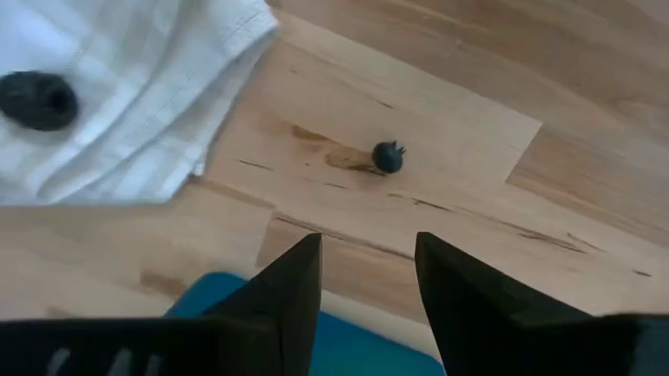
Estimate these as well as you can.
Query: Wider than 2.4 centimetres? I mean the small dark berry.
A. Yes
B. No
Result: B
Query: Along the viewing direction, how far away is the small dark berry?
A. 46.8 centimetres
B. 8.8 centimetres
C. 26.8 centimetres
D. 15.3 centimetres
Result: D
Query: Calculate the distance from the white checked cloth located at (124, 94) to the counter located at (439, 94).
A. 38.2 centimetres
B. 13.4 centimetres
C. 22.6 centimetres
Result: B
